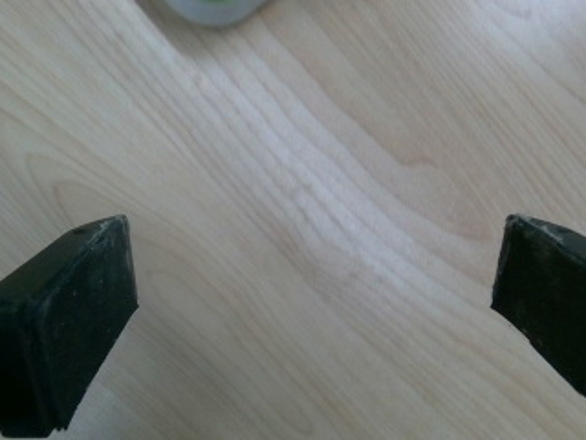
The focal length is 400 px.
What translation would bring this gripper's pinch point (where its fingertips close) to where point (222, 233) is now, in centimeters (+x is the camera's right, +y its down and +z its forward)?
(-3.9, -0.3, 5.7)

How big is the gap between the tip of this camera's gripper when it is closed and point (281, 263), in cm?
6.5

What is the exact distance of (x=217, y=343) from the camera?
17.0cm

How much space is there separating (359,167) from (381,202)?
19 mm

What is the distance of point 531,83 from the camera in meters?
0.200

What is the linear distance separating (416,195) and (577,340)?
121 mm

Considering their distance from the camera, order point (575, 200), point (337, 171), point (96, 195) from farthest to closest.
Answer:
point (575, 200) > point (337, 171) > point (96, 195)

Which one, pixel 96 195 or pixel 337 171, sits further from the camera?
pixel 337 171

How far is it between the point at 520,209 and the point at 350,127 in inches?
3.81

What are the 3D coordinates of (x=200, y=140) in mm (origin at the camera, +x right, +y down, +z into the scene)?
(-39, -33, 167)

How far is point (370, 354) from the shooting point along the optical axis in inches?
7.24

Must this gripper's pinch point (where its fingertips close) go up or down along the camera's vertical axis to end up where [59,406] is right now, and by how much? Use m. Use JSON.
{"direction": "down", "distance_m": 0.020}

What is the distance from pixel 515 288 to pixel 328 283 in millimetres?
99

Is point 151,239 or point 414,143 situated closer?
point 151,239

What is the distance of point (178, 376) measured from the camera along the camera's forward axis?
0.546 feet

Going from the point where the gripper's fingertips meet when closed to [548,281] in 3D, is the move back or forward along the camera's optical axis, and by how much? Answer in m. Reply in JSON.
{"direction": "back", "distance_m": 0.035}

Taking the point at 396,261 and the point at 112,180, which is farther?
the point at 396,261

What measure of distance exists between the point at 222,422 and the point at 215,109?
13.4cm

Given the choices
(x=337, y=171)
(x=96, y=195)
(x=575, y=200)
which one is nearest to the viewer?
(x=96, y=195)

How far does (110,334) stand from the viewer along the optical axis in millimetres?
77

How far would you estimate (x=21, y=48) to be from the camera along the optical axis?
0.502ft

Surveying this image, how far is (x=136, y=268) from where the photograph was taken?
6.44 inches

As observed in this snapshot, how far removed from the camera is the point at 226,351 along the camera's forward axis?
0.170 meters

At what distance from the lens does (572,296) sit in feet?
0.239

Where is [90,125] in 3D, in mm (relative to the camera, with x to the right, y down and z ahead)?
(-81, -38, 159)

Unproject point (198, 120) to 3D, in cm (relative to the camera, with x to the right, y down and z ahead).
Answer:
(-4.0, -4.2, 16.7)

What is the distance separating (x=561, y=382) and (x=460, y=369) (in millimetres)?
59
